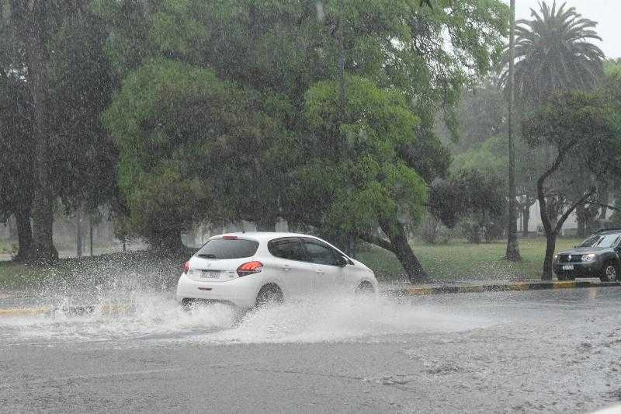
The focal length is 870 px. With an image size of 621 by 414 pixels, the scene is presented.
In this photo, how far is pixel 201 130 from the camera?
26.7 m

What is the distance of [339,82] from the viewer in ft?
85.3

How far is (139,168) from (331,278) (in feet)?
46.5

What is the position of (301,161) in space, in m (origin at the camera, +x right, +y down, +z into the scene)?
(-0.28, -1.45, 27.64)

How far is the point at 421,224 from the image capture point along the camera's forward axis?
91.9 ft

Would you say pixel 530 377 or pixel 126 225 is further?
pixel 126 225

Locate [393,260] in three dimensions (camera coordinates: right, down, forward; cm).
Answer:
(408, 262, 4266)

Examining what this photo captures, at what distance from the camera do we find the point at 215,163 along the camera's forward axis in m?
27.0

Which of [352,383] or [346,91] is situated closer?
[352,383]

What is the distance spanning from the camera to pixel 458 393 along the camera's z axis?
810 centimetres

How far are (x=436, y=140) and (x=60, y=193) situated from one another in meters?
16.1

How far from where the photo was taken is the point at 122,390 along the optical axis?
8.16m

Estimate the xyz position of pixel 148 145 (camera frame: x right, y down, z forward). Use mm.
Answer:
(-5104, -1934, 27484)

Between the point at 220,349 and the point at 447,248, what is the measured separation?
49955 millimetres

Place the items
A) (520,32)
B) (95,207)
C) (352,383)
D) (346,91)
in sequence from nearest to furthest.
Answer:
(352,383)
(346,91)
(95,207)
(520,32)

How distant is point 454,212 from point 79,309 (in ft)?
66.3

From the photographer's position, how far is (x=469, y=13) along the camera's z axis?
102ft

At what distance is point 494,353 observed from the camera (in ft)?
34.9

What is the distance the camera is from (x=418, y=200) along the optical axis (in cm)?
2658

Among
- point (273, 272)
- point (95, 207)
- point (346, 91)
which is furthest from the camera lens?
point (95, 207)

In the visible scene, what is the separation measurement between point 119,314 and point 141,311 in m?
0.55

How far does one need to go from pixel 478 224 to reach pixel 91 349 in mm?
61382
